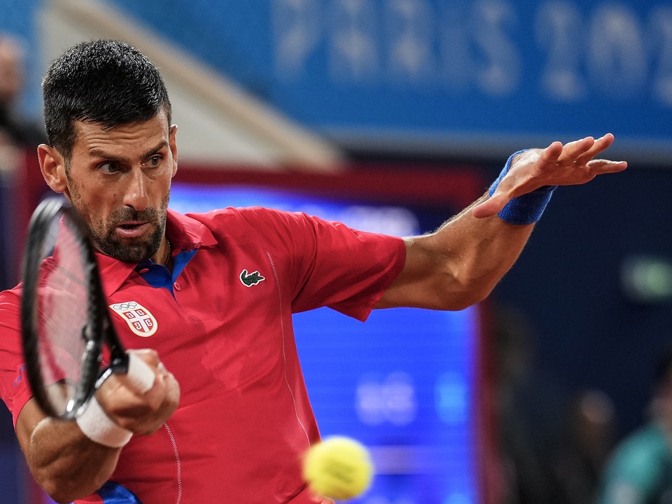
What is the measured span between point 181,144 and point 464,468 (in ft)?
10.7

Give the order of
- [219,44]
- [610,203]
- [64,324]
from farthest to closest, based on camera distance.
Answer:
[610,203]
[219,44]
[64,324]

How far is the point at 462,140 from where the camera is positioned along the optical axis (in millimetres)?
17977

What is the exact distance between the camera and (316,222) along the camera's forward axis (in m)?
5.58

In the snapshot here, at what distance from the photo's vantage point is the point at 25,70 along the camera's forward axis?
48.3 feet

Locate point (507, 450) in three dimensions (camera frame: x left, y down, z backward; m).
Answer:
(-0.91, 1.05, -12.32)

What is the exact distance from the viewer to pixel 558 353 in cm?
1935

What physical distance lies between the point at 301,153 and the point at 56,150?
8920mm

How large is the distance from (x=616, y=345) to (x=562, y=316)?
0.60 metres

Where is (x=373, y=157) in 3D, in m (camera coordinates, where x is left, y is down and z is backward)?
(-0.29, -0.72, -17.76)

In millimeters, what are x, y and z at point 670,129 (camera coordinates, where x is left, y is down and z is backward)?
(-2755, -1006, -19219)

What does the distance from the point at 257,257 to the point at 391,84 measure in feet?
40.9

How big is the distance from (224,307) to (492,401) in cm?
618

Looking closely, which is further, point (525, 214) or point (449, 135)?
point (449, 135)

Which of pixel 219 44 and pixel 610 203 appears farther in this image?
pixel 610 203

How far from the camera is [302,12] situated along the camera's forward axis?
1709 centimetres

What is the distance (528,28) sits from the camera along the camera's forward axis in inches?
719

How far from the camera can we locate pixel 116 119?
468 cm

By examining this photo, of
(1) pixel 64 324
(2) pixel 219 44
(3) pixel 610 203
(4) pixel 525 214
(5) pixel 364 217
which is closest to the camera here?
(1) pixel 64 324

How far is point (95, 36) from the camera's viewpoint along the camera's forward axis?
1293 cm

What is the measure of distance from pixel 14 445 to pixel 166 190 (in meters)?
4.48

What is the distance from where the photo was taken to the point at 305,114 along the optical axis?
17.0 m

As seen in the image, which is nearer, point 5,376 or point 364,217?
point 5,376
